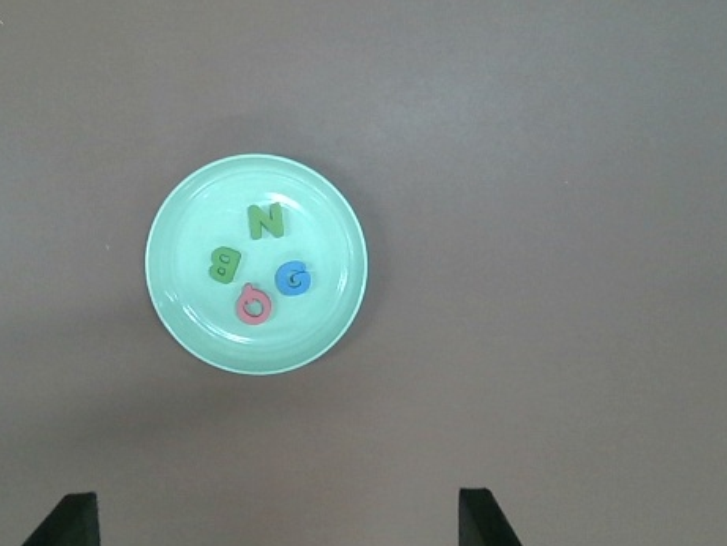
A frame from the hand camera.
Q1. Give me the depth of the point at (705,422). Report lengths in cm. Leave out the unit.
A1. 60.9

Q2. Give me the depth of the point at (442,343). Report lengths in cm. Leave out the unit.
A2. 58.2

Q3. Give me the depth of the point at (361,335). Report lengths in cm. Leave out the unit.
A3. 57.6

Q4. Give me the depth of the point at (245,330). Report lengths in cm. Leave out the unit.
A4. 56.4

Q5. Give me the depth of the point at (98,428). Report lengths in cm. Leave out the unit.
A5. 57.4

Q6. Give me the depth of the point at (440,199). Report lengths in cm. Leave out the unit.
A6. 56.4

